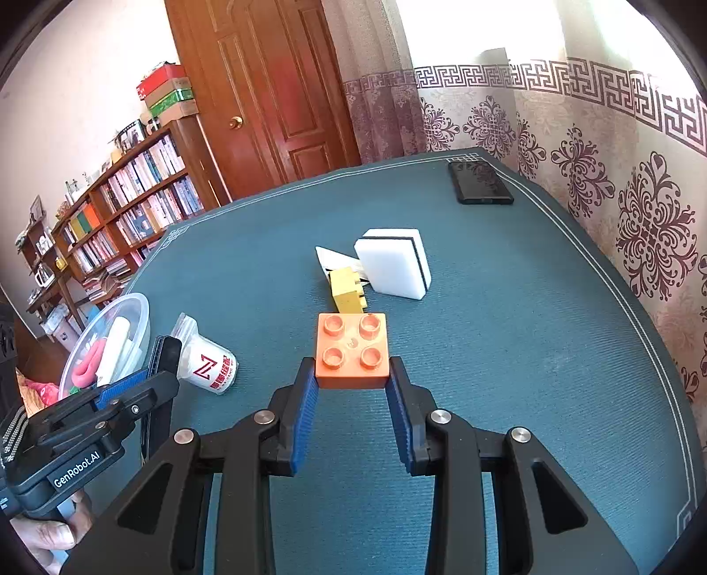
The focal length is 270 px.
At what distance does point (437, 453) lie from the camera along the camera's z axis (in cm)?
6.6

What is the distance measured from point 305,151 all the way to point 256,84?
17.26 inches

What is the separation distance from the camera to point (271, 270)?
314mm

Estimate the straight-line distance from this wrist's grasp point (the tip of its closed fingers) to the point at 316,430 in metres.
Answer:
0.069

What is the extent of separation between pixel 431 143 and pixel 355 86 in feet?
1.286

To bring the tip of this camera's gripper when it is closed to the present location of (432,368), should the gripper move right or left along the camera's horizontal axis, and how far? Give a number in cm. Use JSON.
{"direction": "right", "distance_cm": 5.7}

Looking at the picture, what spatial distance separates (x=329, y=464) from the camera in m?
0.147

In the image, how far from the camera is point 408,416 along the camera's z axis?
0.256ft

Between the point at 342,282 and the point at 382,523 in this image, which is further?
the point at 342,282

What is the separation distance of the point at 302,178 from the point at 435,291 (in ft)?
4.107

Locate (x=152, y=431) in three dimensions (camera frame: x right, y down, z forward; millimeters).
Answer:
(-131, 91, 128)

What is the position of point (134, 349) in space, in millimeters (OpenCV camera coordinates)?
(-231, 58, 221)

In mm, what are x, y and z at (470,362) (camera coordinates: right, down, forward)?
(85, 47, 172)

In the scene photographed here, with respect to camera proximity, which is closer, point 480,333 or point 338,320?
point 338,320

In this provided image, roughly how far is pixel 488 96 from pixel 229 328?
59.7cm

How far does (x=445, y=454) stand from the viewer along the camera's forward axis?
0.200 ft

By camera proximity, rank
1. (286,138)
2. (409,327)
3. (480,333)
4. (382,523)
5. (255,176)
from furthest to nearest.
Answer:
(255,176) > (286,138) > (409,327) > (480,333) > (382,523)

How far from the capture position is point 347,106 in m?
1.051

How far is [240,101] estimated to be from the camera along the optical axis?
985 mm

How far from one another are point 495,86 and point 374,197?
350 mm

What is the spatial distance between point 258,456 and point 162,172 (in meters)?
1.541

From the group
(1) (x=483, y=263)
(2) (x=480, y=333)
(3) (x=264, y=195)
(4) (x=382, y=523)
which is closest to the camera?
(4) (x=382, y=523)

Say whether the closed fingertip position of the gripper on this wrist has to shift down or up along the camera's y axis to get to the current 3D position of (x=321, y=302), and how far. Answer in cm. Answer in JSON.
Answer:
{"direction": "up", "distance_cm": 3.0}

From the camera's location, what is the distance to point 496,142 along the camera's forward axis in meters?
0.436

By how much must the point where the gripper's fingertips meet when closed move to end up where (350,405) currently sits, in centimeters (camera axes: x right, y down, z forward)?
(0.0, 3.8, 4.5)

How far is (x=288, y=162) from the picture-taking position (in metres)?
1.226
